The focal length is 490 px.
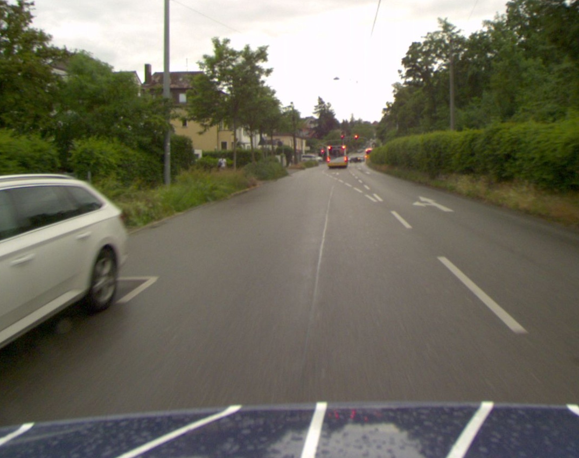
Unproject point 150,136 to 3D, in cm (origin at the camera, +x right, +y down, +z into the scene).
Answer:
(-630, -431, 2259)

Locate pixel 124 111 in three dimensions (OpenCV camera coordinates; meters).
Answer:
(-7.24, -5.25, 21.76)

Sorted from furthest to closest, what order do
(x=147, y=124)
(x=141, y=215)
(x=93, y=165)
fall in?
(x=147, y=124)
(x=93, y=165)
(x=141, y=215)

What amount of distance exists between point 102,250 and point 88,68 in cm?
1972

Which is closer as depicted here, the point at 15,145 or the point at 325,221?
the point at 325,221

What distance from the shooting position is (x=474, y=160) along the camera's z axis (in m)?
17.5

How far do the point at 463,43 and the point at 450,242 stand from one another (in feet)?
151

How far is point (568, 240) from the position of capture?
9.39m

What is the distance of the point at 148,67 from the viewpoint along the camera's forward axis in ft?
207

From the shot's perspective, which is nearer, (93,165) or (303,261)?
(303,261)

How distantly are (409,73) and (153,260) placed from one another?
5346 centimetres

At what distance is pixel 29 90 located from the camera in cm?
2041

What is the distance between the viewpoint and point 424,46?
51.0 m

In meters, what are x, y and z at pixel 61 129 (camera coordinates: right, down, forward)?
(-11.54, -5.15, 25.44)

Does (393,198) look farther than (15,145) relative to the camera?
Yes

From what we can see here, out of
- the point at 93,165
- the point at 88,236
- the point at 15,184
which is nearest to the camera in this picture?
the point at 88,236

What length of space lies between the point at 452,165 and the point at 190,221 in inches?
516

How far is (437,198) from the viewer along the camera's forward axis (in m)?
18.5

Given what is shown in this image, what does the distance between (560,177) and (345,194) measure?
10153 mm

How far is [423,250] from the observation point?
8.45 meters

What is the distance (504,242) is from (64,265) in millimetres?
7457

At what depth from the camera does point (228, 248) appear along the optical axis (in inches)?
371

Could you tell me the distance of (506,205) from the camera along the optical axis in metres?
13.8
